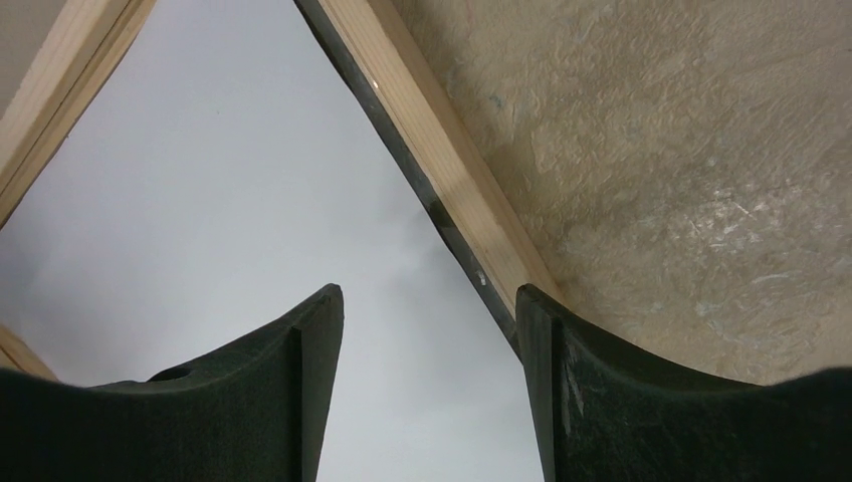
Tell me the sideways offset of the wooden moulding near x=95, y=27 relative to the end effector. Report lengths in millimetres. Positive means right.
-140

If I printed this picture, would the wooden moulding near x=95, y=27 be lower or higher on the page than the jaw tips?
higher

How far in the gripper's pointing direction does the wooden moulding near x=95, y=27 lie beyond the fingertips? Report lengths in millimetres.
103

